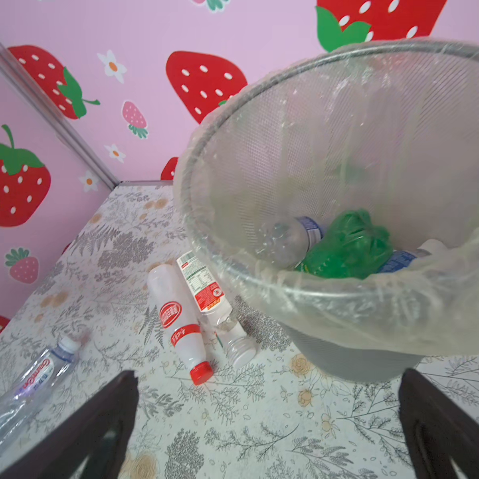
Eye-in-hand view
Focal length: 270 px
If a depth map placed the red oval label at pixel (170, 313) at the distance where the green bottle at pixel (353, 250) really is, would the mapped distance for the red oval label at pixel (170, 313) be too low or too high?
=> too low
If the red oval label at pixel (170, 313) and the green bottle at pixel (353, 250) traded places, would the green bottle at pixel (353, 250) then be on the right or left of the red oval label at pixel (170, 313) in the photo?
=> left
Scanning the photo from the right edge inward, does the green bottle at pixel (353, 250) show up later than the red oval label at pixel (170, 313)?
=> no
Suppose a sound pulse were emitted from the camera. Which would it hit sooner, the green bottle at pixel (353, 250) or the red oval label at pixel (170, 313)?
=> the green bottle
